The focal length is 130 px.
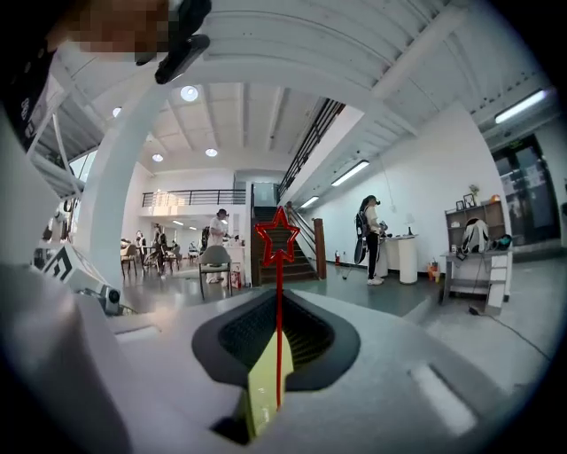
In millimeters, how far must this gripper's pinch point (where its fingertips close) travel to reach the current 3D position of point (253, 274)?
2447

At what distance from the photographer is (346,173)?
8.674ft

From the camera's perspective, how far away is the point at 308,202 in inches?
183.67

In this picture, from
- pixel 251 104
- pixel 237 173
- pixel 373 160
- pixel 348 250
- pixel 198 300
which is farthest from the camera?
pixel 237 173

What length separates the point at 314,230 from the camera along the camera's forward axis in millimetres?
2758

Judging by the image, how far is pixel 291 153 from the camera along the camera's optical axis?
750.1cm

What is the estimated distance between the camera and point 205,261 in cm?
167.0

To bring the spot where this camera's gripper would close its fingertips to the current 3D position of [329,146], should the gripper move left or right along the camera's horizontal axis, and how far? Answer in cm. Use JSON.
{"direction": "right", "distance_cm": 89.8}

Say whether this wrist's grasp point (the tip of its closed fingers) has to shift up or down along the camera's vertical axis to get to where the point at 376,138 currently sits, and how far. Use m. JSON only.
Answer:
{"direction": "up", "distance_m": 1.657}

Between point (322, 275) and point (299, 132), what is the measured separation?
6551 millimetres

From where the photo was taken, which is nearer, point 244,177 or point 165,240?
point 165,240

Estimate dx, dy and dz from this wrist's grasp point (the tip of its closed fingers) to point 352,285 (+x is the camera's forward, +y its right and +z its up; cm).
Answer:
(185.7, 120.7, -97.9)

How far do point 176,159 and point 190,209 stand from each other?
3.311 metres

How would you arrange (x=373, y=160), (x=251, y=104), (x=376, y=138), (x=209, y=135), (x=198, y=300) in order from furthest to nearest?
(x=209, y=135), (x=251, y=104), (x=373, y=160), (x=376, y=138), (x=198, y=300)

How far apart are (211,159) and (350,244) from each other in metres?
7.717

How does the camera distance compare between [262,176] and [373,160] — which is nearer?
[373,160]

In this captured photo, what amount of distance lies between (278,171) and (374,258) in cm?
667.0

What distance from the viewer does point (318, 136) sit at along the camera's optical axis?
9.025 feet

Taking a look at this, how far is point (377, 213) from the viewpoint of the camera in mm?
2558

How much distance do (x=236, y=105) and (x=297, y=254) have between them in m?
6.117

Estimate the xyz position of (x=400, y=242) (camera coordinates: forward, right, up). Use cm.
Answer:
(165.6, 187.1, -28.6)

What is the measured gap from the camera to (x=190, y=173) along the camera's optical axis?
629.2cm

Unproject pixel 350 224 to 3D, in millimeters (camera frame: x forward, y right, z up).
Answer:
(3459, 1942, -19)

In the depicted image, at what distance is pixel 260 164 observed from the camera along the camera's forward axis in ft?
23.035

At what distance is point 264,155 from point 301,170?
15.174 ft

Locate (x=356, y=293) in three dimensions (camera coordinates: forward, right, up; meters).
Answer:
(1.630, 1.086, -0.994)

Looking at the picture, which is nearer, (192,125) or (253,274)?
(253,274)
